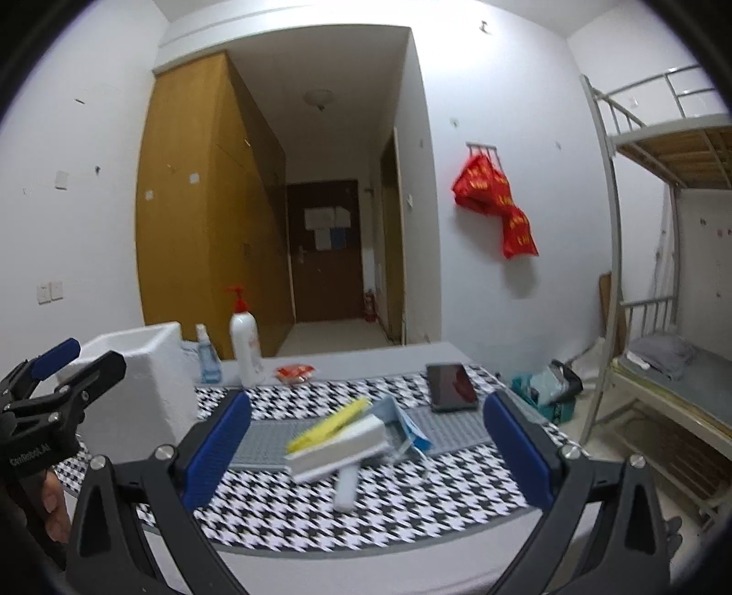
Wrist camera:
- distance to pixel <200, 361> minus distance to the white foam box at <146, 366>: 11.0 inches.
- lens-to-white roll at <345, 489> distance: 9.9 inches.
- nearer the camera, the red packet at <295, 370> or the dark tablet at <450, 386>: The dark tablet.
